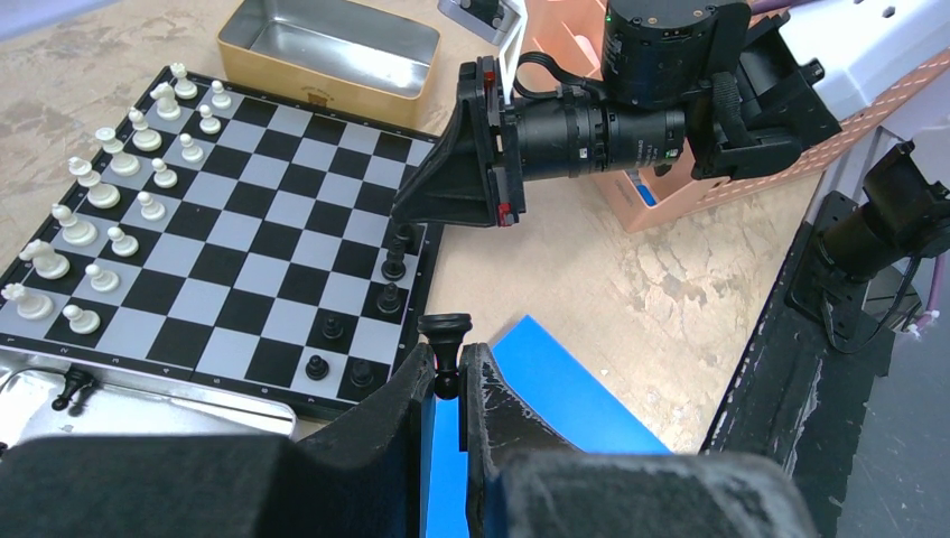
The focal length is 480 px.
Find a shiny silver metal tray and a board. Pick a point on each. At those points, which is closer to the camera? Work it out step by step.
Shiny silver metal tray: pixel (337, 38), depth ~ 52.4 cm
Board: pixel (259, 258), depth ~ 36.7 cm
Comparison: 36.7 < 52.4
Closer to the camera: board
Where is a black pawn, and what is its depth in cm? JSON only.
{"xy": [318, 367], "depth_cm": 33.1}
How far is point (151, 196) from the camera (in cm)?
35.7
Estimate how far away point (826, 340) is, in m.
0.463
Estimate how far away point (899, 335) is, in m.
0.482
